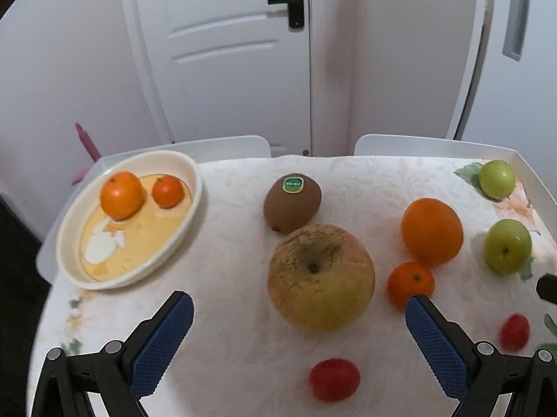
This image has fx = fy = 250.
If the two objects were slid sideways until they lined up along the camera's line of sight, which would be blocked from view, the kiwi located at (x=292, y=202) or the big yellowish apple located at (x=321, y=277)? the kiwi
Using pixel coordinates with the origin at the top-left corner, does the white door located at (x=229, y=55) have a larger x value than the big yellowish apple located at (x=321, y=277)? no
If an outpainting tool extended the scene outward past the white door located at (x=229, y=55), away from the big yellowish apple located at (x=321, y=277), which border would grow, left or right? left
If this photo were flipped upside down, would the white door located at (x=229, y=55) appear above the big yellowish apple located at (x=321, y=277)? no
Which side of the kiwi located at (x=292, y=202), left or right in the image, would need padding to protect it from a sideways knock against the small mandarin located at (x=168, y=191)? left
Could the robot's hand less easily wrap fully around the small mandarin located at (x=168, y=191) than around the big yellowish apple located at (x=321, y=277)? no
